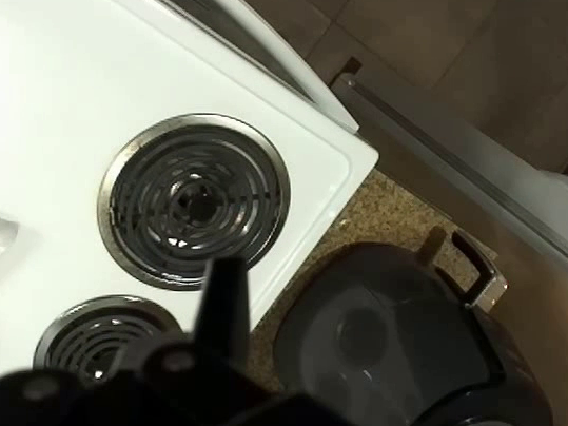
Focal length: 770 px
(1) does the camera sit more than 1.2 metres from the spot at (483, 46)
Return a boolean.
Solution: true
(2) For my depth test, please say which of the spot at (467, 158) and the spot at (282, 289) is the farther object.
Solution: the spot at (467, 158)
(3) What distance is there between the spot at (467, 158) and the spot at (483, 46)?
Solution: 0.81 metres
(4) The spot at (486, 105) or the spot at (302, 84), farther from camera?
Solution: the spot at (486, 105)
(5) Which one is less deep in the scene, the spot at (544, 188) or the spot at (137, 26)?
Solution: the spot at (137, 26)
